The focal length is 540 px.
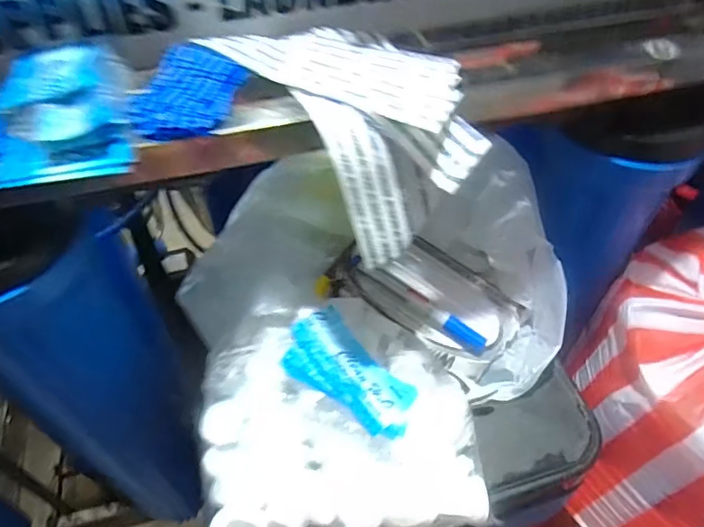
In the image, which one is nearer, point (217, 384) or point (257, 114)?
point (257, 114)

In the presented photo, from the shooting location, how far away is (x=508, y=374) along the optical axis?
46.8 centimetres

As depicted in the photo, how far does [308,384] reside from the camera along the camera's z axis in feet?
1.25

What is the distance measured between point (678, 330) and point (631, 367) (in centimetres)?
4.9

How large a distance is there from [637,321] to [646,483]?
0.14m

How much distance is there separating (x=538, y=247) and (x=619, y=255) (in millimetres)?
96

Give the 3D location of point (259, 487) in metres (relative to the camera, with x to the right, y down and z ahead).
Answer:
(-0.067, 0.164, 0.387)

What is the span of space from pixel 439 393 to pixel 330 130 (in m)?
0.24

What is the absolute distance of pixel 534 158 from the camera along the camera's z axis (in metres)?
0.48

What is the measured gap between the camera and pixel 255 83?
331 mm

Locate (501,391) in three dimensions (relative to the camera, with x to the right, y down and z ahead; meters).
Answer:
(0.128, 0.109, 0.453)

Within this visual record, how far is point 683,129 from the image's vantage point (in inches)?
16.10

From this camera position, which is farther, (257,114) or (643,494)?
(643,494)

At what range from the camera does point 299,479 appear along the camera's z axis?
15.32 inches

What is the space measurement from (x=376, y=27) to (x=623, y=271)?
0.32m

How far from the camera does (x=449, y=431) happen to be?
42.3cm

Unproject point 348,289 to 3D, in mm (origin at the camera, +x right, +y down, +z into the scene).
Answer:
(-3, 24, 496)

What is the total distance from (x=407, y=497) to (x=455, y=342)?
0.14 metres

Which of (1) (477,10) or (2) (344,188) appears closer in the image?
(2) (344,188)

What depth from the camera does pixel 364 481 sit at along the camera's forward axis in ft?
1.28

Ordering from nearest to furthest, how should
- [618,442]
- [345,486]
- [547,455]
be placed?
[345,486]
[547,455]
[618,442]

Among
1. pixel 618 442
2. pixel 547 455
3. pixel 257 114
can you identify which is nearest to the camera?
pixel 257 114

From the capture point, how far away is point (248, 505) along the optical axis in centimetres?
38.1
